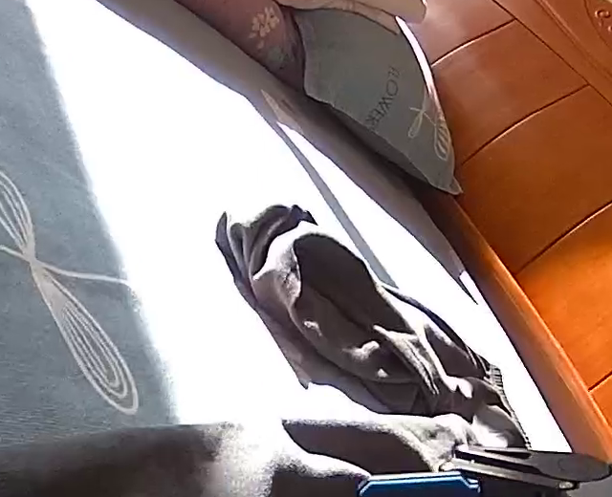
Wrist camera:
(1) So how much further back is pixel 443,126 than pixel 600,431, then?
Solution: 233 mm
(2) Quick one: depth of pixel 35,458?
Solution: 191 mm
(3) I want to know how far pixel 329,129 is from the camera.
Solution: 1051 mm
